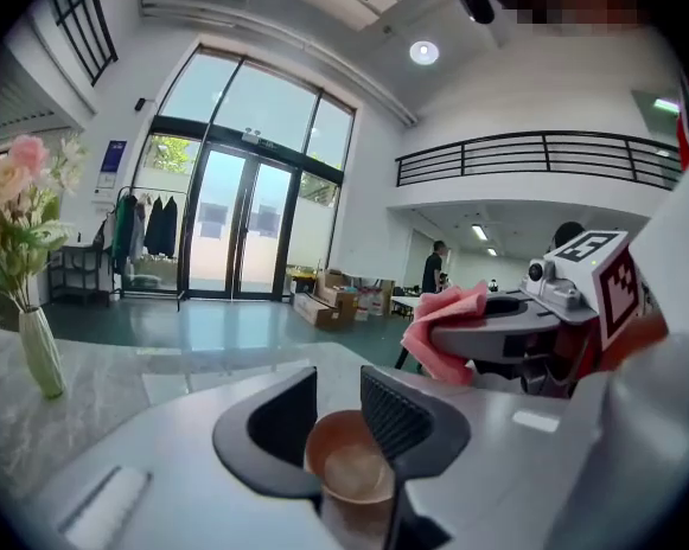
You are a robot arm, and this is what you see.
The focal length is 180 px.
Operator: Work out which of the spot at pixel (363, 170) and the spot at pixel (464, 279) is closer to the camera.
Robot: The spot at pixel (363, 170)
Operator: The spot at pixel (206, 275) vs the spot at pixel (301, 162), which is nearer the lens?
Robot: The spot at pixel (206, 275)
Operator: Between the spot at pixel (301, 162) and the spot at pixel (206, 275), what's the distance in m?
Robot: 2.46 m
Operator: How much distance separates the camera from the spot at pixel (205, 148) in m?
Robot: 1.90 m
Operator: Would you say the spot at pixel (210, 338) lies more than 1 m from where the camera is? (yes/no)
Robot: Yes
Operator: What's the camera depth reading for the spot at pixel (318, 248) in m?
Robot: 3.39 m
